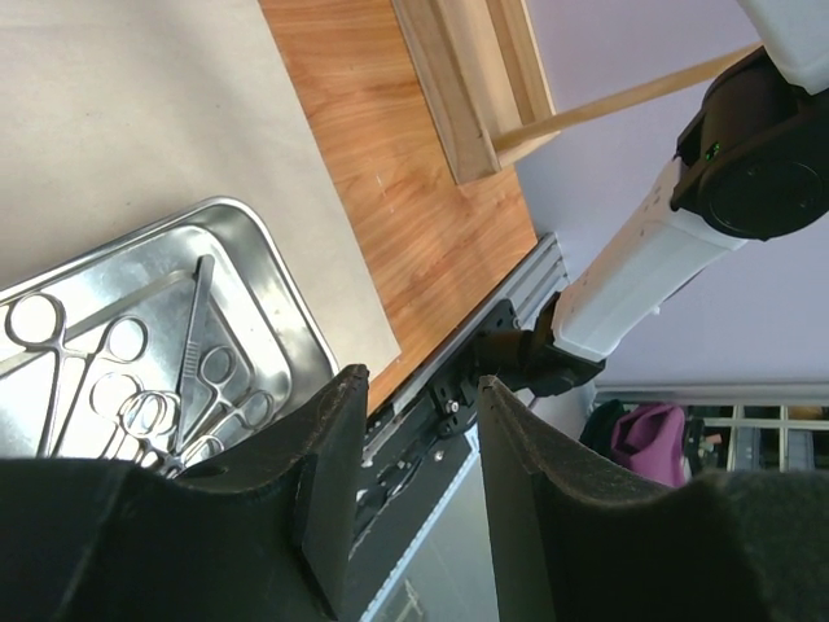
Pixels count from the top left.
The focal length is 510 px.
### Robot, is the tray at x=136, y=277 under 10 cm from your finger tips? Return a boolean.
False

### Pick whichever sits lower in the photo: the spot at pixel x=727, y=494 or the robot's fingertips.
The spot at pixel x=727, y=494

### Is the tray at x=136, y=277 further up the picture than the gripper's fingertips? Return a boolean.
True

